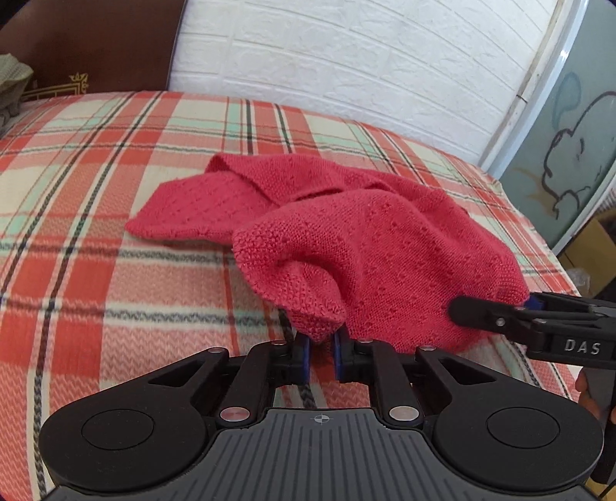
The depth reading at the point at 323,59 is 45 centimeters.
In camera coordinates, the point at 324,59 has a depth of 45 centimeters.
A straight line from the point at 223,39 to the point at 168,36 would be 10 centimeters long.
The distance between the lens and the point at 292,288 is 12 centimeters.
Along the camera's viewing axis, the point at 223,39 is 38 centimeters out.
